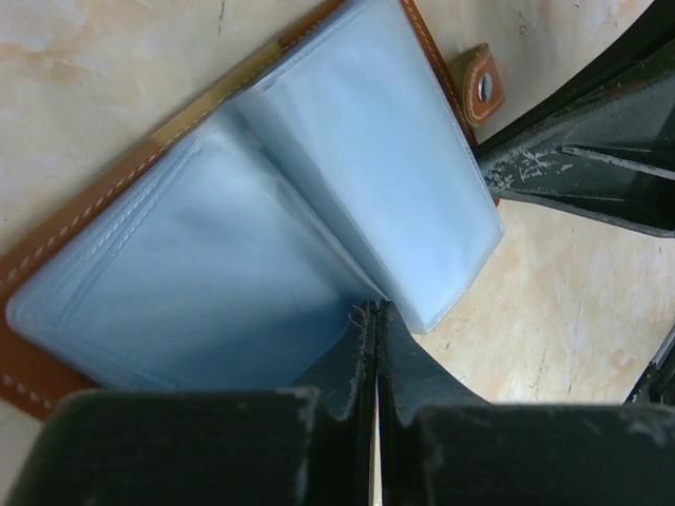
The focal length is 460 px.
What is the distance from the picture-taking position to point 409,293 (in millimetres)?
148

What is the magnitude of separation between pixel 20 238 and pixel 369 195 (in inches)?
3.31

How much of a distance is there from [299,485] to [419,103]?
13.3 cm

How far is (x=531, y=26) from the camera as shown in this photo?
20.5 cm

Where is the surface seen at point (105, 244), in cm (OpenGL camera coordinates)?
(-5.0, 0.2, -10.3)

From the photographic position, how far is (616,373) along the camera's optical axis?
30.6 cm

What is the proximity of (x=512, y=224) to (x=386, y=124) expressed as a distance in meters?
0.101

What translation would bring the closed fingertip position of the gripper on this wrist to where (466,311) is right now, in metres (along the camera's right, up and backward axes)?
(0.042, -0.006, -0.043)

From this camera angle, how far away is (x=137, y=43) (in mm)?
108

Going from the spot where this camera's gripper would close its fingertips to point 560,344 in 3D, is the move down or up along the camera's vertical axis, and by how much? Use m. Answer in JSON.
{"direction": "down", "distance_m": 0.033}

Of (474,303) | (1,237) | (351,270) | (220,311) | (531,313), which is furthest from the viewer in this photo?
(531,313)

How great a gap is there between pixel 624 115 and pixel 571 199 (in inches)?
1.36

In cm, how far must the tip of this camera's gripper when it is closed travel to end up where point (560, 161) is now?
8.6

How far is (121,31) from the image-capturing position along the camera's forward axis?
0.347 ft

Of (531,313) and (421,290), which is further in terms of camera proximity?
(531,313)

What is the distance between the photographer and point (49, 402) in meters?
0.102

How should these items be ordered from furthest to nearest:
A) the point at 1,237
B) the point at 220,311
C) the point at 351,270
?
the point at 351,270 → the point at 220,311 → the point at 1,237

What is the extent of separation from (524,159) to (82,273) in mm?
139

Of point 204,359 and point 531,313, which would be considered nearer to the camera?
point 204,359

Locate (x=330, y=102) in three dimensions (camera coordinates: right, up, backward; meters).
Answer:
(-0.002, 0.041, -0.124)

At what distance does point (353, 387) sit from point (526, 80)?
0.607 ft

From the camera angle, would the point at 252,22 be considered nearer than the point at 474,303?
Yes

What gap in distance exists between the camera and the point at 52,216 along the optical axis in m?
0.101

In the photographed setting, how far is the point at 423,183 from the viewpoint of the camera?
0.148 meters

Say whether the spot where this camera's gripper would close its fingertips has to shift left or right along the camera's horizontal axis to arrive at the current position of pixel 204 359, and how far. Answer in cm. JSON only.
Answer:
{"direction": "left", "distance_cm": 4.6}

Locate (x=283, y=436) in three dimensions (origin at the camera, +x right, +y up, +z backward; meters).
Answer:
(-0.004, -0.013, -0.032)

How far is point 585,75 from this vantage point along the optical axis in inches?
5.90
